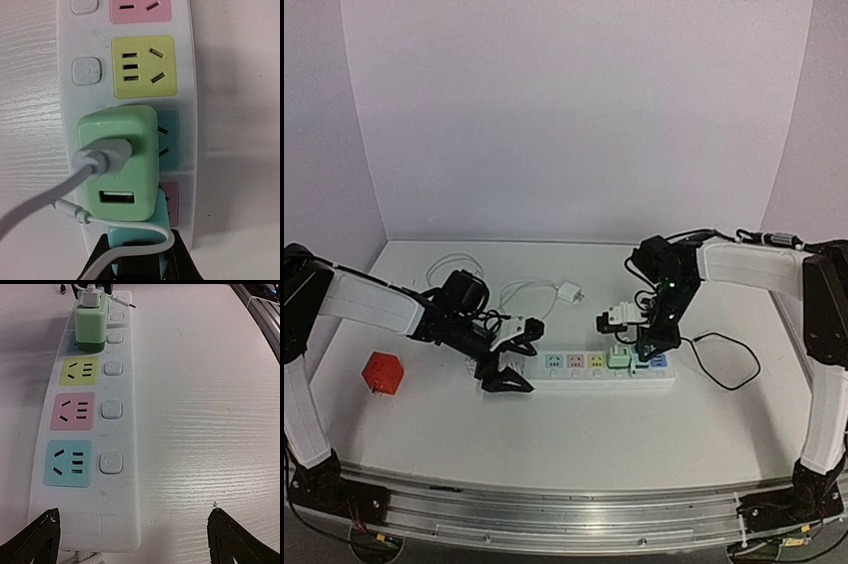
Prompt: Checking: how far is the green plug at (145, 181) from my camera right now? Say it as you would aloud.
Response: sixty-four millimetres

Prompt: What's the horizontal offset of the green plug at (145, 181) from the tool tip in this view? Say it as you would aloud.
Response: right by two millimetres

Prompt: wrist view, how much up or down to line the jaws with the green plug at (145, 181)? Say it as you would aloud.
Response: up by forty-eight millimetres

